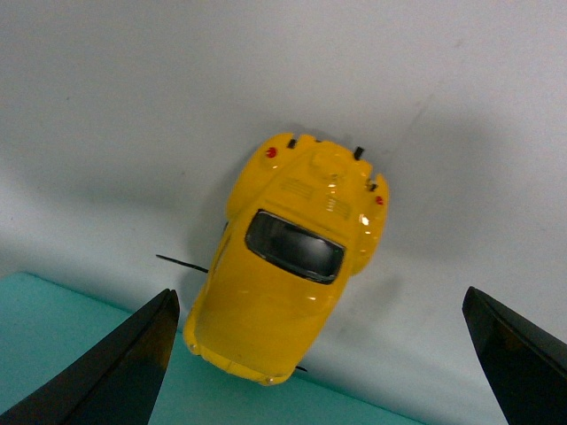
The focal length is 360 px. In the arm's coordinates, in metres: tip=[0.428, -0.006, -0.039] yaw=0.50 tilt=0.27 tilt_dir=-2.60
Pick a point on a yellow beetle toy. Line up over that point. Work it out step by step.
Yellow beetle toy: at (292, 266)
Going straight down, the gripper lands at: (314, 291)
Gap right in the picture ≈ -0.005 m
Gap up in the picture ≈ 0.013 m
Picture right, in the arm's axes = (cos(yaw), sin(yaw)) = (cos(0.50), sin(0.50)) = (0.878, 0.479)
Picture up, in the arm's axes = (-sin(yaw), cos(yaw)) = (-0.479, 0.878)
Move = gap right · picture right + gap up · picture up = -0.005 · (0.878, 0.479) + 0.013 · (-0.479, 0.878) = (-0.011, 0.009) m
Target = tip + move = (0.428, -0.006) + (-0.011, 0.009) = (0.417, 0.003) m
Length of the move = √((-0.011)² + 0.009²) = 0.014 m
Already lined up (within 0.02 m)? 0.014 < 0.02, so yes
